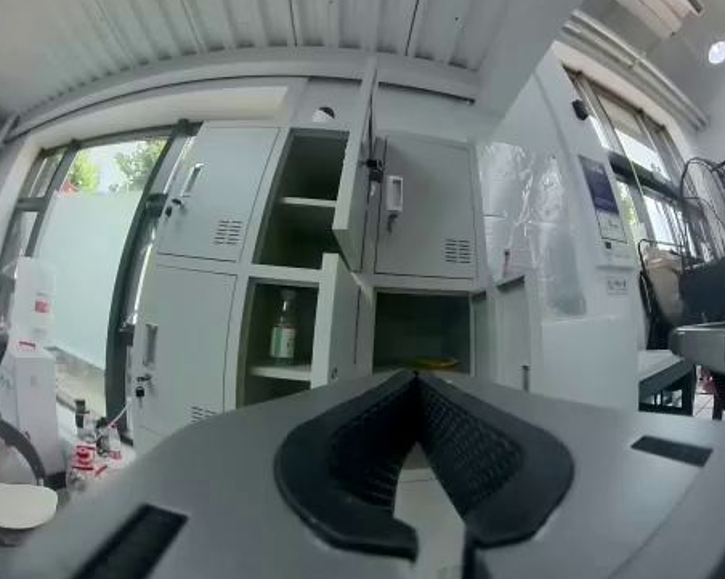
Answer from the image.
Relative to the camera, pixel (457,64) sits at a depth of 108.9 centimeters.
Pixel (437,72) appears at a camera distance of 110.1 centimeters.
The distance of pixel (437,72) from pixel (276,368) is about 174.5 centimeters.
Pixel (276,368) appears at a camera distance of 61.1 centimeters.
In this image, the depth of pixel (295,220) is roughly 74.6 centimeters.
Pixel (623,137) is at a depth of 147.1 centimeters.
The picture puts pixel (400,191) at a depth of 60.1 centimeters.
